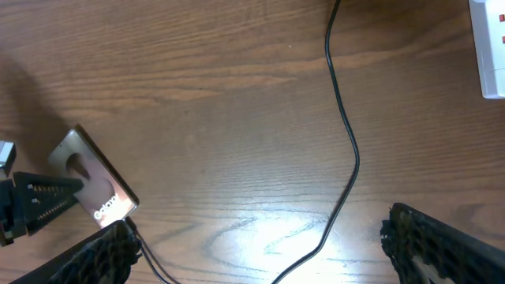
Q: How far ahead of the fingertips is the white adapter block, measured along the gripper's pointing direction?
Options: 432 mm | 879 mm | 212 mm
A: 212 mm
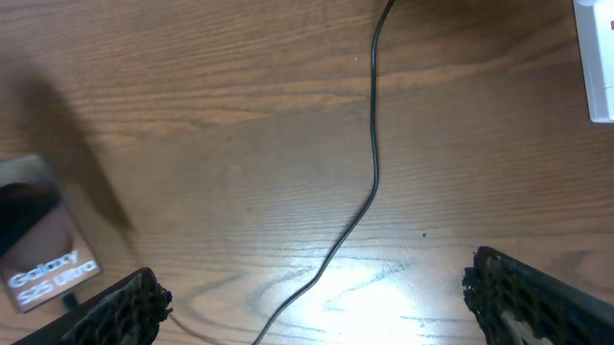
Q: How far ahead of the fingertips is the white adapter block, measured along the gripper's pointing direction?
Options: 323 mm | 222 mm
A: 222 mm
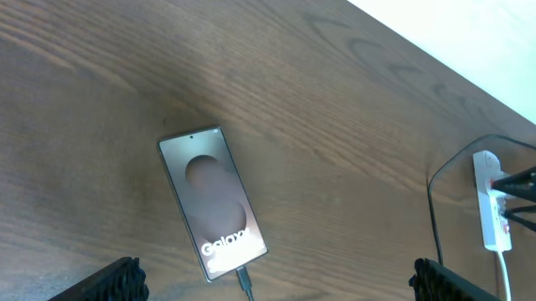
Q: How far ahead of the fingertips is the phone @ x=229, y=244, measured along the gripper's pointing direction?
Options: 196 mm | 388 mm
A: 196 mm
